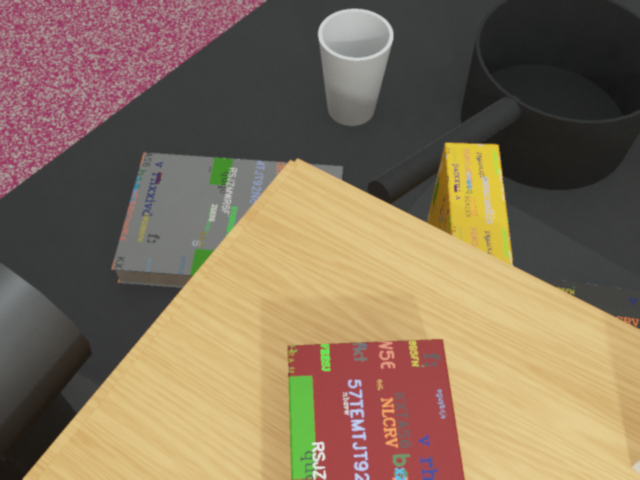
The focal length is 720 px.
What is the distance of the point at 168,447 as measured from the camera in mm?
331

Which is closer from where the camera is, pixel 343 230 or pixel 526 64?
pixel 343 230

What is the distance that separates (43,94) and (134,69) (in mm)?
252

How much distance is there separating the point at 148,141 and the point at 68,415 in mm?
313

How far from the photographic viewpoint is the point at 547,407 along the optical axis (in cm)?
34.3

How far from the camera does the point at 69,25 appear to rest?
2.116 meters

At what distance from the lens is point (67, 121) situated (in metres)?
1.914

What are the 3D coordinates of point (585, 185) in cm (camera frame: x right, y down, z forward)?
(24.8, -5.1, 67.7)

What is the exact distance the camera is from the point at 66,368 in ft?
1.295

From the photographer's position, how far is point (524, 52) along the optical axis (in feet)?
2.447

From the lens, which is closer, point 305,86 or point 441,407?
point 441,407

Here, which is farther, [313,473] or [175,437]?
[175,437]

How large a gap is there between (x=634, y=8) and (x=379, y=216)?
0.579m

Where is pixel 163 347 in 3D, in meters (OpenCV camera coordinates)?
(-0.077, 0.053, 0.358)

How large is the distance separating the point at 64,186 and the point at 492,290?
44.9 cm

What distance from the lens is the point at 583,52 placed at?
73.1cm

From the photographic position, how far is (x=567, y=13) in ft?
2.312
